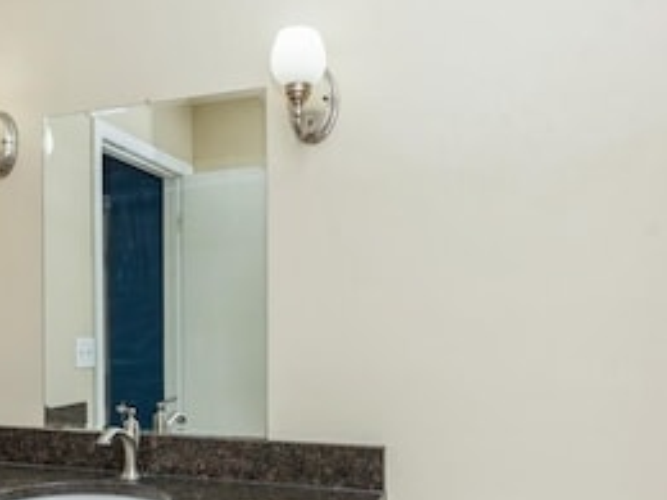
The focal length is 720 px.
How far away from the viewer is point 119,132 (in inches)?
78.9

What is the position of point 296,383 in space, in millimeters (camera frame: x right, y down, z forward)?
(-99, 342, 1776)

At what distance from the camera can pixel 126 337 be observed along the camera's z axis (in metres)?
1.94

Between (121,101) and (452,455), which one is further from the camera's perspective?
(121,101)

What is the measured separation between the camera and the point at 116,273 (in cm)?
197

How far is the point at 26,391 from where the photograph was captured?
6.55 feet

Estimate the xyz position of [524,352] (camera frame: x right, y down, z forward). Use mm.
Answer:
(418, 238, 1636)

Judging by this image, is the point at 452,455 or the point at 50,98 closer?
the point at 452,455

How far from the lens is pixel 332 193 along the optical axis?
1.80 metres

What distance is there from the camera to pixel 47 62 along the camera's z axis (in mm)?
2080

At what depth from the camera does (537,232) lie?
5.45ft

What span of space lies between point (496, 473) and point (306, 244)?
0.70 meters

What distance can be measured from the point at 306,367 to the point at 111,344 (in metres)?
0.59

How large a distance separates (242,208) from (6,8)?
0.99 meters

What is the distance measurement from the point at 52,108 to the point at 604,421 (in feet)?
5.49

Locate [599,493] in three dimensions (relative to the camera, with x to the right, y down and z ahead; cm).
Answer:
(56, 53, 156)

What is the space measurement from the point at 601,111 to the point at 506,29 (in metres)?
0.28

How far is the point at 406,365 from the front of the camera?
67.2 inches

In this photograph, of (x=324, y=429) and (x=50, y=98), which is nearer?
(x=324, y=429)

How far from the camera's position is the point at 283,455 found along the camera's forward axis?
1.74 meters

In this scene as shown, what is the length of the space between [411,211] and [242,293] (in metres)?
0.48
